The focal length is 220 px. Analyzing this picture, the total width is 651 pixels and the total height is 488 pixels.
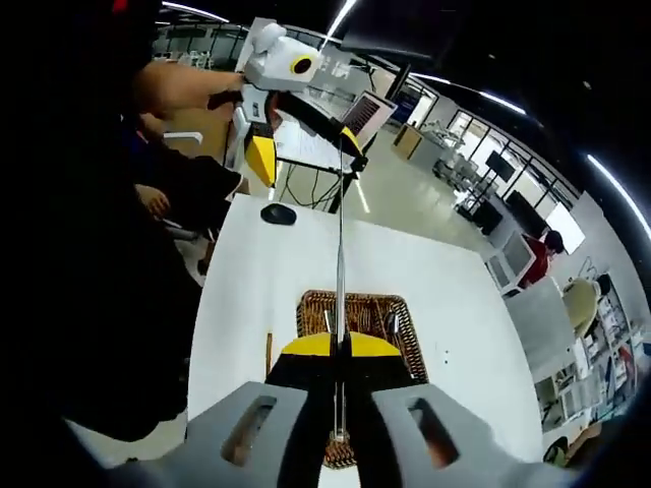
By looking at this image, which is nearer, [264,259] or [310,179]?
[264,259]

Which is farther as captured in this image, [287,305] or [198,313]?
[287,305]

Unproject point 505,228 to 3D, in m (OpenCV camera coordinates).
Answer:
(3.398, -0.169, 3.419)

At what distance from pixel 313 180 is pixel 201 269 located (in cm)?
178.1

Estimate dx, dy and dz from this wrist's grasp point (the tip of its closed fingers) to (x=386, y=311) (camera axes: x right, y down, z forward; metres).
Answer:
(0.104, 0.127, 0.363)

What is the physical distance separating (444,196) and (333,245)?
453.3 centimetres

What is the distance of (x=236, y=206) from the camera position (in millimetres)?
559

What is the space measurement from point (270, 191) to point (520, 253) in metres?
2.495

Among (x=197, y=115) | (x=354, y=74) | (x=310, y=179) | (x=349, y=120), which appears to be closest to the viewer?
(x=349, y=120)

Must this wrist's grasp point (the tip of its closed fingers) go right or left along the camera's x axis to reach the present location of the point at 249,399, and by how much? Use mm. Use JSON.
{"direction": "left", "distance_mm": 39}

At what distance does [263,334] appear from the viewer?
0.359m

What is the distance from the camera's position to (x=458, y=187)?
207.86 inches

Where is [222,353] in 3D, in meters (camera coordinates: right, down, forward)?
(-0.206, 0.208, 0.298)

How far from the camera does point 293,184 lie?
7.475 feet

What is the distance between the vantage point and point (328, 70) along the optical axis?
539.7 cm

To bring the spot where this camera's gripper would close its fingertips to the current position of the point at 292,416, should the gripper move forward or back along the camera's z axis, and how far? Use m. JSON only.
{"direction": "back", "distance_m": 0.083}

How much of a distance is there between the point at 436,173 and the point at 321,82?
15.021 ft

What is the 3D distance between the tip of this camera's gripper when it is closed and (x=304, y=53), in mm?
270

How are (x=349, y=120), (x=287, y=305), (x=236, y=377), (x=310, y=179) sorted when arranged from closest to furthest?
(x=236, y=377), (x=287, y=305), (x=349, y=120), (x=310, y=179)

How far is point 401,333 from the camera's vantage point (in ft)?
1.535

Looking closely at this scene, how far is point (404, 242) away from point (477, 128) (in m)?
6.593

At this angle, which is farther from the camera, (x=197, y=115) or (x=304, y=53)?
(x=197, y=115)

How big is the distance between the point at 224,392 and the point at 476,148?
718.4 cm

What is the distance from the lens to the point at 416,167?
499.8 centimetres

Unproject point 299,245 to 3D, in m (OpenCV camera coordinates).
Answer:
(-0.103, 0.024, 0.559)

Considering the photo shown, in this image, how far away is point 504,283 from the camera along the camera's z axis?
1.581 meters

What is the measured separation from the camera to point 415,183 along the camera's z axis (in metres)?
4.097
